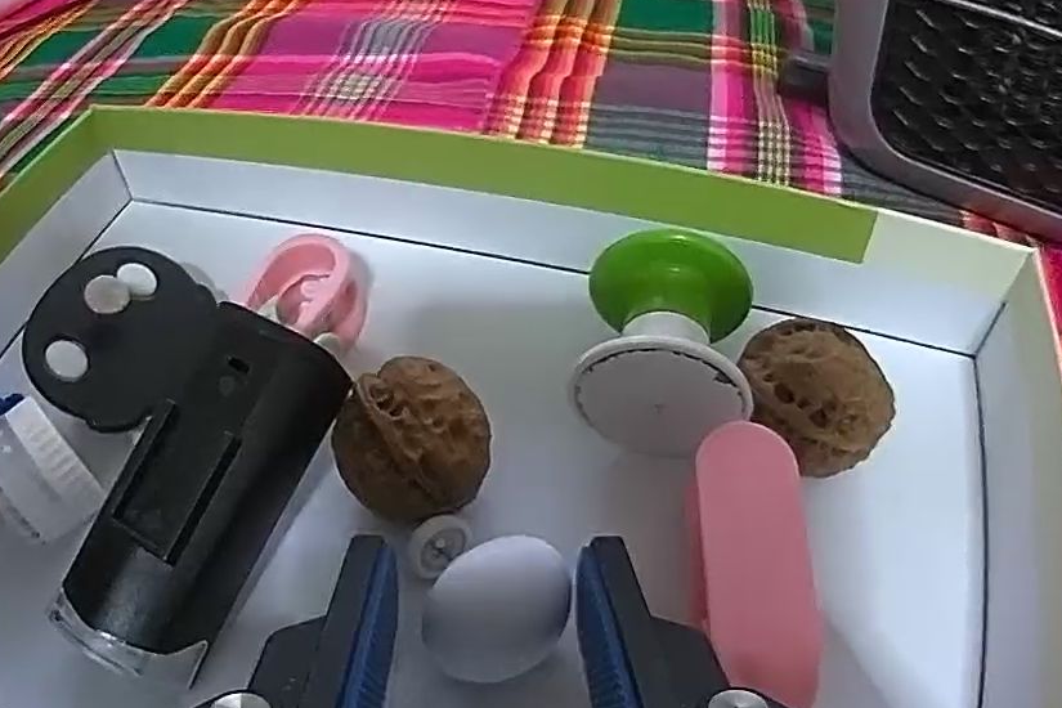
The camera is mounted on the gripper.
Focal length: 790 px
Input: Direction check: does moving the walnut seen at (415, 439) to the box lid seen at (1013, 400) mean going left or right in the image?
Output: right
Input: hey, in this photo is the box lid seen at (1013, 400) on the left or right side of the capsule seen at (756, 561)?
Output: right
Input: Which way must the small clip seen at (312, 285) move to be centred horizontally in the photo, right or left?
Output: right
